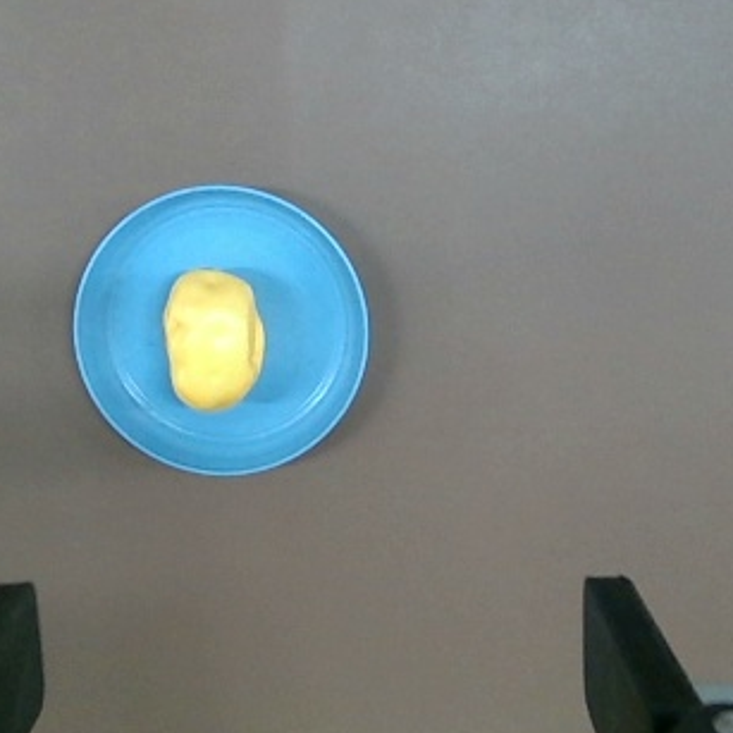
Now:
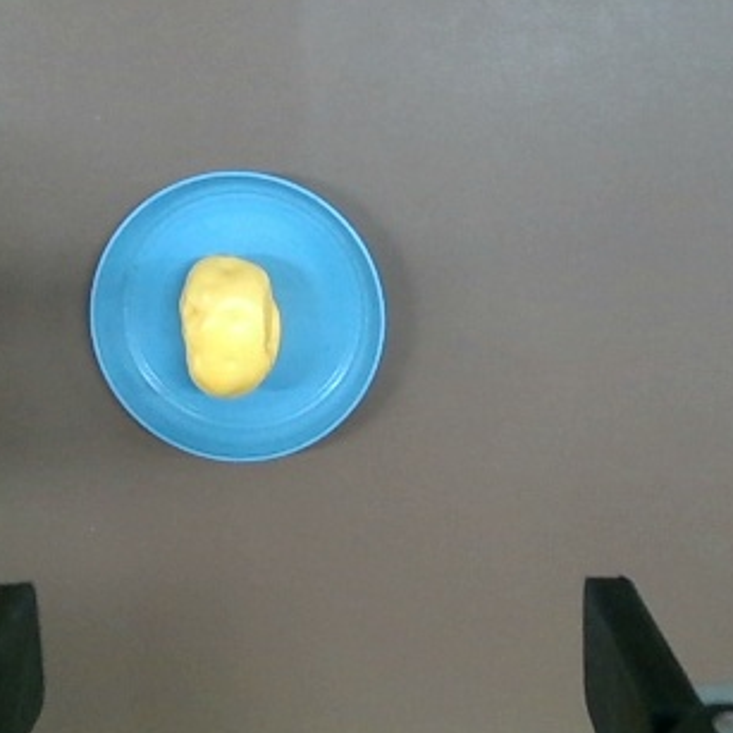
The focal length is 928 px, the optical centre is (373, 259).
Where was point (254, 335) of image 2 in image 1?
[238, 349]
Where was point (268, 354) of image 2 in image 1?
[252, 367]
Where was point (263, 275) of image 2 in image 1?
[247, 289]
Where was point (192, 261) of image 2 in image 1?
[175, 275]
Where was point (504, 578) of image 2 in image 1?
[489, 590]
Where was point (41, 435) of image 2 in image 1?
[25, 449]
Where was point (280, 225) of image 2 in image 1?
[264, 238]
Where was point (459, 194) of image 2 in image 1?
[442, 207]
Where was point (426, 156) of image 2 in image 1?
[409, 169]
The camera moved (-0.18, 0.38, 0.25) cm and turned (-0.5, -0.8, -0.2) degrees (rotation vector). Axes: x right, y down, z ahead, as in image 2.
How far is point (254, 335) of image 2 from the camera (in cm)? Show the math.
In image 1: (238, 349)
Lens distortion: small
Without the rotation = (238, 349) rotated by (0.5, 0.8, 0.2) degrees = (251, 340)
Shift in y = 340 − 335 = 5 px, too small to triangulate
Estimated depth ≈ 58.6 cm
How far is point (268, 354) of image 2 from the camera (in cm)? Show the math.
In image 1: (252, 367)
Lens distortion: small
Without the rotation = (252, 367) rotated by (0.5, 0.8, 0.2) degrees = (265, 358)
Shift in y = 358 − 354 = 4 px, too small to triangulate
Estimated depth ≈ 59.9 cm
